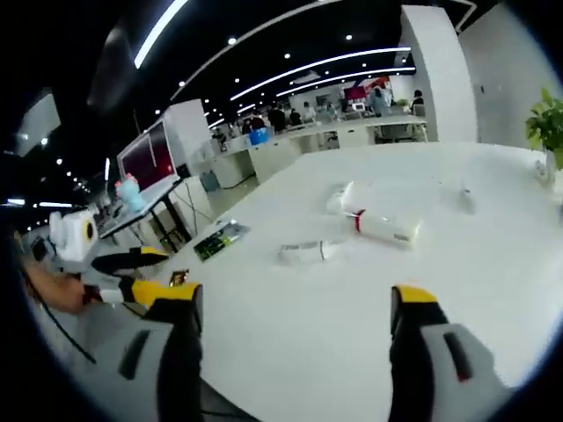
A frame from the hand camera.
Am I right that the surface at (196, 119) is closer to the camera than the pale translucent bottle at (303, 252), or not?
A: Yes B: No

B

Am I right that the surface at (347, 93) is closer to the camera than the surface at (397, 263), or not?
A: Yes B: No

B

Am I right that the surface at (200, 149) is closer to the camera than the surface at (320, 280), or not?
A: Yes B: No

B

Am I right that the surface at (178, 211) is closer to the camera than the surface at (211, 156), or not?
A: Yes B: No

A

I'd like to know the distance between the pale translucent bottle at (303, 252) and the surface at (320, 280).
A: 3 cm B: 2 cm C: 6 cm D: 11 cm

C

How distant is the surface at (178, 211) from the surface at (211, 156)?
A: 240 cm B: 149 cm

A

